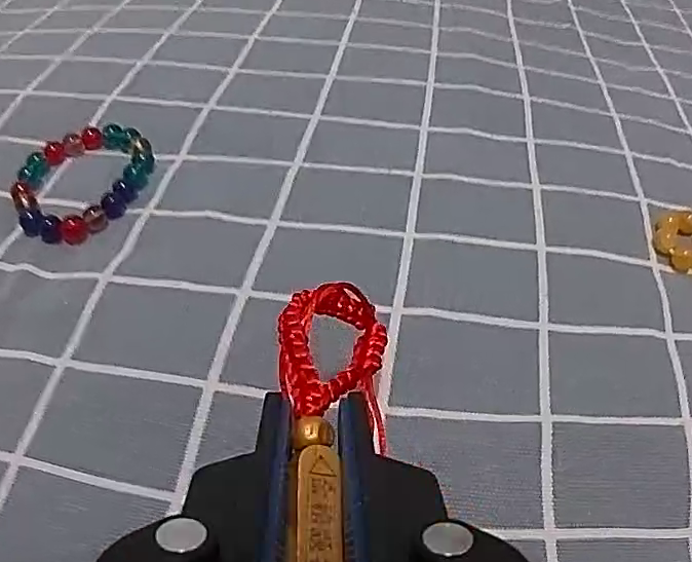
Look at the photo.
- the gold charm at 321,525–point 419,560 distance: 31 mm
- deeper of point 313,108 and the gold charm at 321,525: point 313,108
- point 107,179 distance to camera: 247 mm
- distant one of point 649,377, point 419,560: point 649,377
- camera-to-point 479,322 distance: 204 mm
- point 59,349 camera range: 188 mm
